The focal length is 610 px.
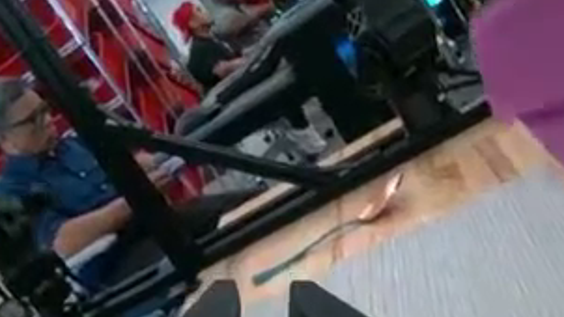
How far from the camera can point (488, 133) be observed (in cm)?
67.5

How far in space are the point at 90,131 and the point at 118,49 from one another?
2.356 meters

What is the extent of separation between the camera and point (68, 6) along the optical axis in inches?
106.03

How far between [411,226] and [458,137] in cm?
17.0

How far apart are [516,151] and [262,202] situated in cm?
38.2

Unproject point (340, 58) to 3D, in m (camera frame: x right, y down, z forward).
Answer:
(0.108, -0.188, 1.198)

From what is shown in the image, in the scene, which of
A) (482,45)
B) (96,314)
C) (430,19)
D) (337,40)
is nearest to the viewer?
(482,45)

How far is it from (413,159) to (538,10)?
24.9 cm

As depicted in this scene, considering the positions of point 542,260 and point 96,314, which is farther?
point 96,314

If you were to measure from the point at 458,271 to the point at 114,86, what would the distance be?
2.518m

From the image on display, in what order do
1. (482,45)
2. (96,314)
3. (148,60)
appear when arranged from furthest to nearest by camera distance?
(148,60) > (96,314) > (482,45)

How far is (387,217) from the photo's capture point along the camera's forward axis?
640 millimetres

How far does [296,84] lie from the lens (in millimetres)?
1206

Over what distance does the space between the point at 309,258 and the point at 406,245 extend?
5.24 inches

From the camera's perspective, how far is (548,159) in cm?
55.2

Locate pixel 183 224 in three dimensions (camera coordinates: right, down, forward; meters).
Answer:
(-0.136, 0.092, 0.823)

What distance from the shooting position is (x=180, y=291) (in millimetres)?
804

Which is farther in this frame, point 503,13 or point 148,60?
point 148,60

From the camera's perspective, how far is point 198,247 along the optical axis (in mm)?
838

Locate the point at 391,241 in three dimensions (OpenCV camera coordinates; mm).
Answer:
(102, 80, 587)

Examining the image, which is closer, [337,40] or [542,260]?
[542,260]

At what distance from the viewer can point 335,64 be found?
3.946 feet

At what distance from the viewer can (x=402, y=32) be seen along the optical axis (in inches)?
26.92
